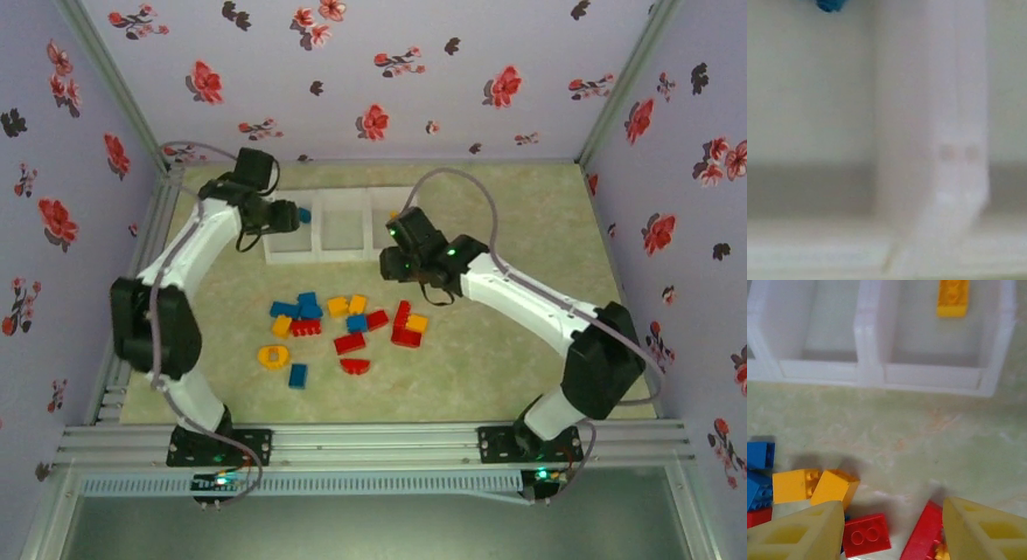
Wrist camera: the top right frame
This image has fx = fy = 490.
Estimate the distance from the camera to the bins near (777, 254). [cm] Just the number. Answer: 20.0
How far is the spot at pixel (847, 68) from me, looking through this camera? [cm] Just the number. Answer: 25.7
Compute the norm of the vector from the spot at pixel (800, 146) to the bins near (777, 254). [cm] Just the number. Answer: 6.4
